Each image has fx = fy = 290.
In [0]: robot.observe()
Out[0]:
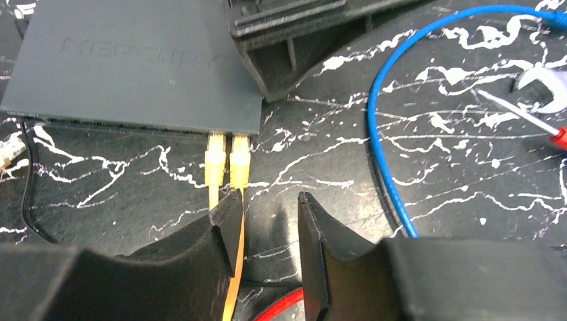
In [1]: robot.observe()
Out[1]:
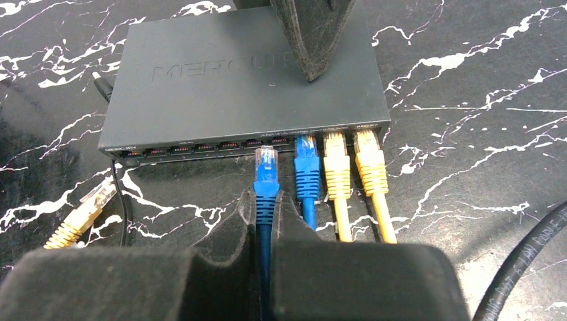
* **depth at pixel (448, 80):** 0.183m
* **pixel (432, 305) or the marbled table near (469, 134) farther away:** The marbled table near (469, 134)
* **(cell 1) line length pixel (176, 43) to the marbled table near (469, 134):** 0.187m
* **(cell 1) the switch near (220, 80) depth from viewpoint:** 0.169m
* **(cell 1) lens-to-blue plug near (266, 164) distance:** 0.149m
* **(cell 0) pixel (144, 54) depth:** 0.192m
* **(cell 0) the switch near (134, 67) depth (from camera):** 0.189m
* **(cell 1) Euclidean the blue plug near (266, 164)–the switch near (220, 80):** 0.059m
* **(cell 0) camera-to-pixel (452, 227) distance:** 0.211m
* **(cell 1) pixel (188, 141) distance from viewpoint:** 0.155m
